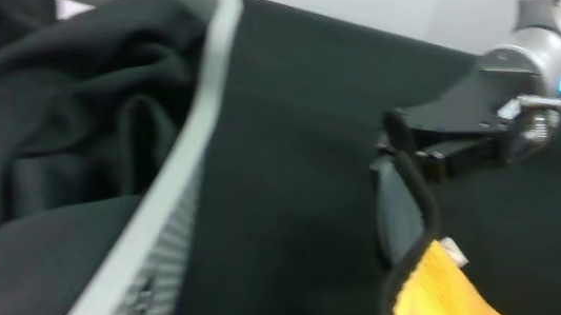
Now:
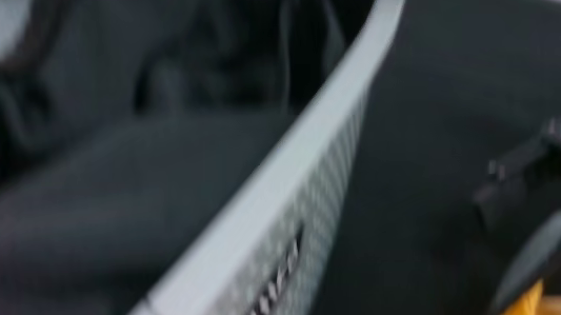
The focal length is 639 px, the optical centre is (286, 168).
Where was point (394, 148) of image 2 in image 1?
[236, 174]
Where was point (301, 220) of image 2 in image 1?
[151, 273]
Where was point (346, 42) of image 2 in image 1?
[175, 131]
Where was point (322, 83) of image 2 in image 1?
[157, 167]
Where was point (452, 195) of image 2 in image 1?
[285, 212]
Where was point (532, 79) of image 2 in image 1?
[350, 101]
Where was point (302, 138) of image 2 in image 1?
[142, 221]
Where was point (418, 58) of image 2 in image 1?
[256, 87]
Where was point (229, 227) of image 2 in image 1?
[91, 300]
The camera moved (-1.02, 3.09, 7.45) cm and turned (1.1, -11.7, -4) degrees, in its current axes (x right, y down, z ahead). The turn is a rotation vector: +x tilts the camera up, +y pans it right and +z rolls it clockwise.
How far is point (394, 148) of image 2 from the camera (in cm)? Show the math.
In image 1: (236, 174)
Lens distortion: small
With the camera's turn undone = (236, 174) rotated by (-1.1, 11.7, 4) degrees = (366, 187)
Shift in y = 187 - 148 = 39 px
Pixels from centre = 187 - 168 = 19 px
Depth = (focal length * move down - pixels from centre * move ahead) / shift = (639 * 3.09 - 19 * 7.45) / 39 = (1974.51 - 141.55) / 39 = 1832.96 / 39 = 47.0 cm
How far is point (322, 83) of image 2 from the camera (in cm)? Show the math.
In image 1: (157, 167)
Lens distortion: small
With the camera's turn undone = (157, 167) rotated by (-1.1, 11.7, 4) degrees = (289, 175)
Shift in y = 175 - 83 = 92 px
Pixels from centre = 175 - 168 = 7 px
Depth = (focal length * move down - pixels from centre * move ahead) / shift = (639 * 3.09 - 7 * 7.45) / 92 = (1974.51 - 52.15) / 92 = 1922.36 / 92 = 20.9 cm
